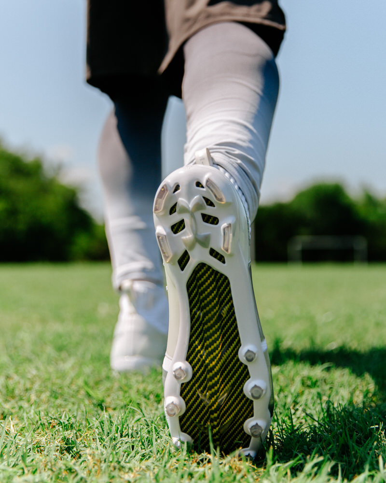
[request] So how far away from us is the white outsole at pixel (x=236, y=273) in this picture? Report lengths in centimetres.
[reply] About 69.9 centimetres.
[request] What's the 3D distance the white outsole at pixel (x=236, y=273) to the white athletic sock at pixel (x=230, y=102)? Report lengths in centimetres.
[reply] About 20.3 centimetres.
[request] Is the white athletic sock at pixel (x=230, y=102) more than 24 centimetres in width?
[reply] No.
